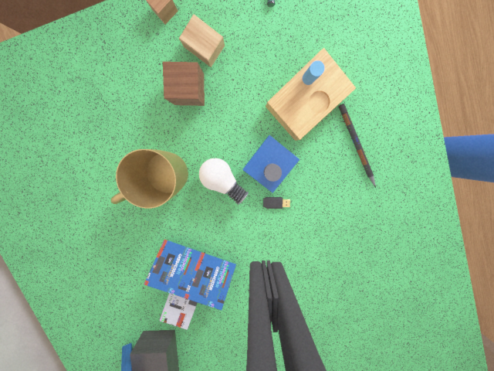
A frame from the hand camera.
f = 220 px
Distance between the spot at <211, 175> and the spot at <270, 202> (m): 0.107
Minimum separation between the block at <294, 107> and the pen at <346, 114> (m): 0.005
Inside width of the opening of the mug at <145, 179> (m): 0.072
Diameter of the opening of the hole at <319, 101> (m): 0.029
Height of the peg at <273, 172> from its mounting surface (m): 0.015
